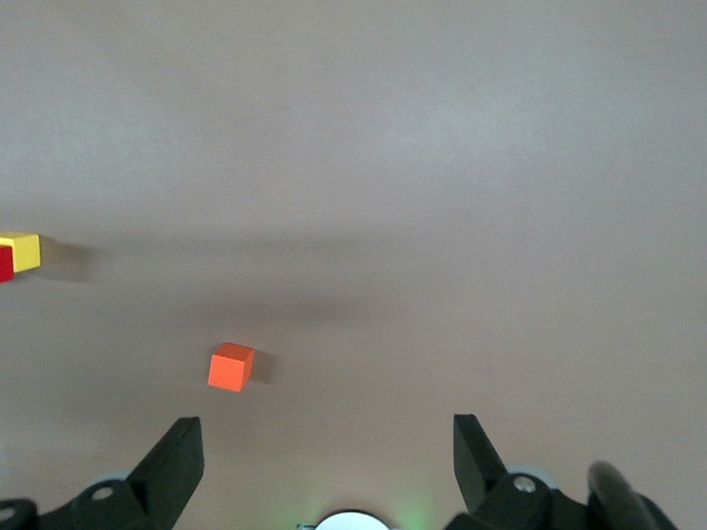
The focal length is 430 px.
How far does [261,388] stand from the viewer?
0.672 m

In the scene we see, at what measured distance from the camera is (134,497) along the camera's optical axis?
10.3 centimetres

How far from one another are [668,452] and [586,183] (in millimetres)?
432

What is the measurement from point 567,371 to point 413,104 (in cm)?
44.5

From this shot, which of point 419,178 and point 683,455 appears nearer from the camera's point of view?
point 419,178

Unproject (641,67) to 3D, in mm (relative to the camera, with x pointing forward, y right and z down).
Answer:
(538, 362, -253)

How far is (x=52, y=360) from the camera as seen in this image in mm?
691

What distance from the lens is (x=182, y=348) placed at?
0.669m

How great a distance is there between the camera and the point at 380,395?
66.0cm

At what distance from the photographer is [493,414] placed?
0.652 m

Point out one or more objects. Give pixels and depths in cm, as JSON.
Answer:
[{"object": "orange-red cube", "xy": [230, 367], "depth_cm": 61.6}, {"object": "red block", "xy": [3, 265], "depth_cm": 59.0}, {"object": "yellow cube", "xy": [22, 251], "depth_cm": 61.8}]

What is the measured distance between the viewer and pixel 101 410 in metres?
0.703

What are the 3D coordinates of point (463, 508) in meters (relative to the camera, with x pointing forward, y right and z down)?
(0.690, 0.174, 0.394)

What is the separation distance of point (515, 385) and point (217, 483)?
0.515m

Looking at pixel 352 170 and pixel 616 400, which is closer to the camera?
pixel 352 170

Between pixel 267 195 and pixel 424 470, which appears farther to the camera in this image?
pixel 424 470

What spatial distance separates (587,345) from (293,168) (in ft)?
1.620

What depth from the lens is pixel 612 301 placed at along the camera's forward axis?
0.602m
